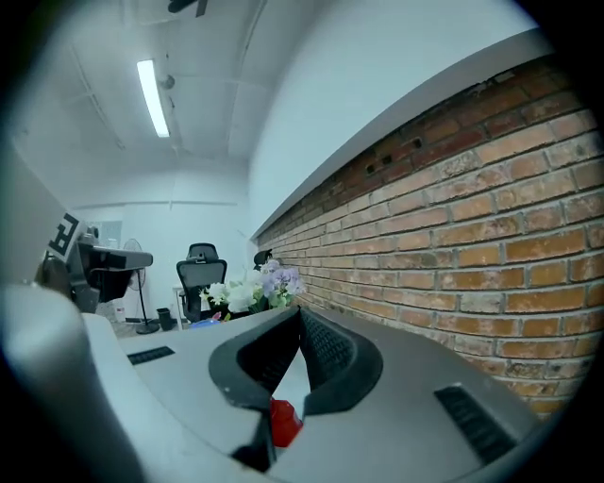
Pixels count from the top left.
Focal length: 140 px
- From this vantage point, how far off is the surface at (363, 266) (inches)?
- 21.1 inches
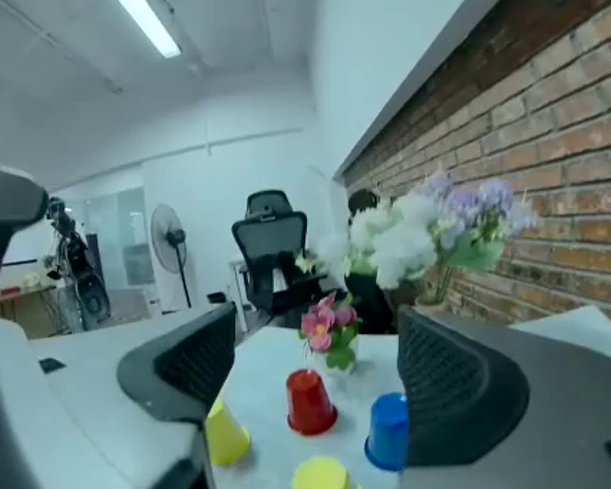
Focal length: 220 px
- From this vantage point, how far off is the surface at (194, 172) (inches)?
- 97.8 inches
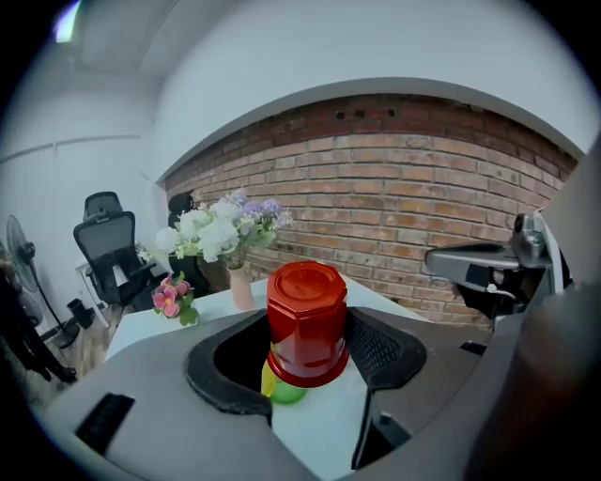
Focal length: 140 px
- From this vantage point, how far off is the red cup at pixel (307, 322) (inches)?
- 2.5 inches
